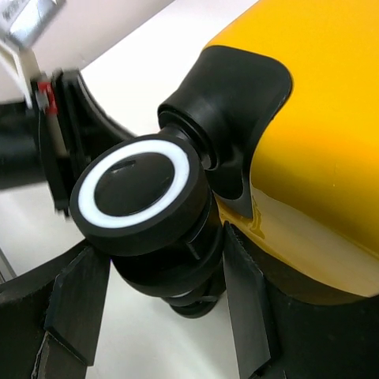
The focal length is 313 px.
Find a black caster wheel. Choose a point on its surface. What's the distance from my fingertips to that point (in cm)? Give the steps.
Where the fingertips would meet: pixel (167, 232), depth: about 14.9 cm
Black caster wheel: pixel (137, 189), depth: about 11.4 cm
Forward = object depth - fingertip depth = 11.4 - 14.9 = -3.5 cm
Right of the fingertips: about -1.0 cm
Down from the fingertips: about -2.0 cm
Distance = sqrt(forward^2 + right^2 + down^2) = sqrt((-3.5)^2 + (-1.0)^2 + (-2.0)^2) = 4.2 cm
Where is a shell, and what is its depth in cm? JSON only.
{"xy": [350, 119], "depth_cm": 11.7}
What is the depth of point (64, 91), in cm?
20.1
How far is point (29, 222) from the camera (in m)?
0.435
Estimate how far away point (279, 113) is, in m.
0.131
